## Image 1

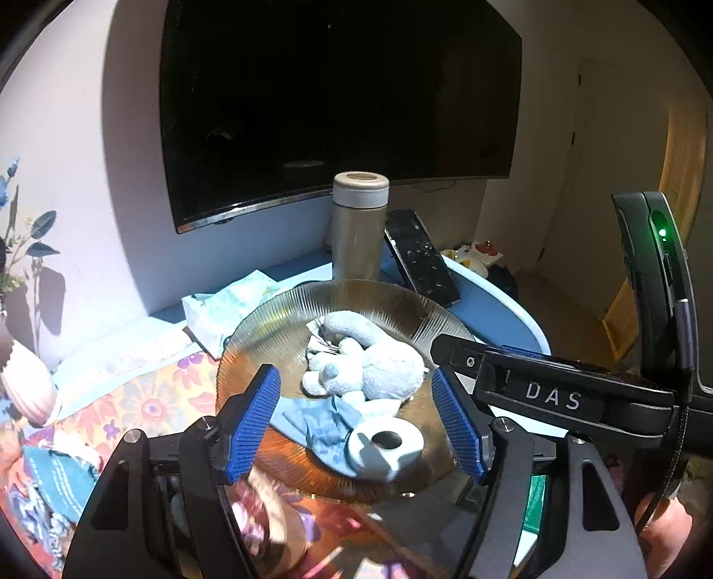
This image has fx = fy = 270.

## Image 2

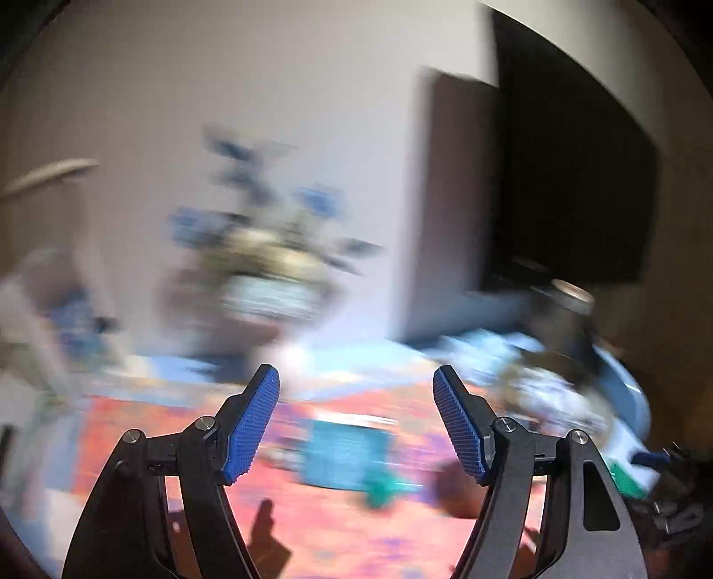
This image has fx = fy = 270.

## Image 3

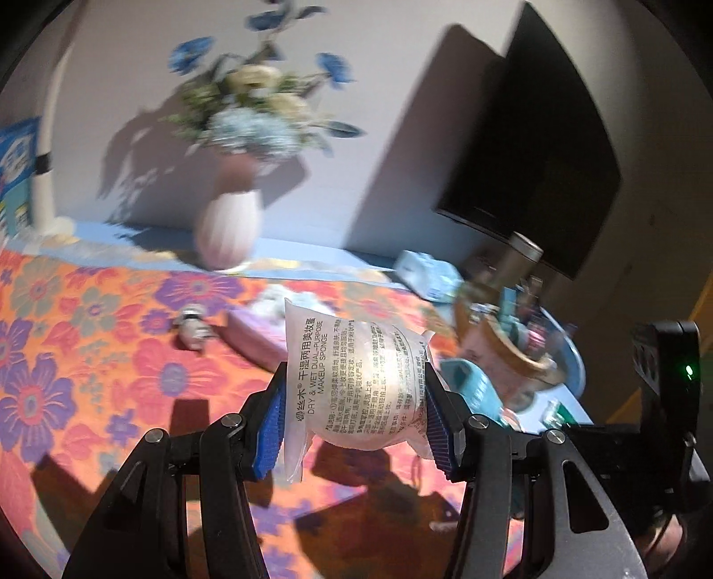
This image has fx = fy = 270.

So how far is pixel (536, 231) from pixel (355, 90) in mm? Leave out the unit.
571
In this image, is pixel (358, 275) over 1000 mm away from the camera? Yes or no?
no
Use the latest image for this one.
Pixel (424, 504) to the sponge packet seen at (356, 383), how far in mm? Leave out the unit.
190
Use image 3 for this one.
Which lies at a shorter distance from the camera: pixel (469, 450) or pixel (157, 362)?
pixel (469, 450)
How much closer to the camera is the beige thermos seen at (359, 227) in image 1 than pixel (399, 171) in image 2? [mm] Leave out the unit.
103
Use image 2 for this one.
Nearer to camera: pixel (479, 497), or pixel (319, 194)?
pixel (479, 497)
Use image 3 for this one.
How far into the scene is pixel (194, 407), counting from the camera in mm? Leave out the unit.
190
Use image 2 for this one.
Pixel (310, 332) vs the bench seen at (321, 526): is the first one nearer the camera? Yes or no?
no
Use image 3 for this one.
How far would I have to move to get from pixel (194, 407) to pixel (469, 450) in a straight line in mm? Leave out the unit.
215
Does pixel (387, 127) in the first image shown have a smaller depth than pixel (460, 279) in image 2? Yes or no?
yes
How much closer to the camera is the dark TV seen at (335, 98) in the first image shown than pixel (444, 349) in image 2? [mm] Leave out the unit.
212
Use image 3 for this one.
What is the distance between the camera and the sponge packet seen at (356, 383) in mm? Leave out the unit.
96
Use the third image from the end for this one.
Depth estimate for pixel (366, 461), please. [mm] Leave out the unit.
201
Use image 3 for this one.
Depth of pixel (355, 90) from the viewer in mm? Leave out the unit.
361
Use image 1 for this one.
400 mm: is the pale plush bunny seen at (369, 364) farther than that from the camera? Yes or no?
no
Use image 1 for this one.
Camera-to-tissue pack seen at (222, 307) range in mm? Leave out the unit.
312
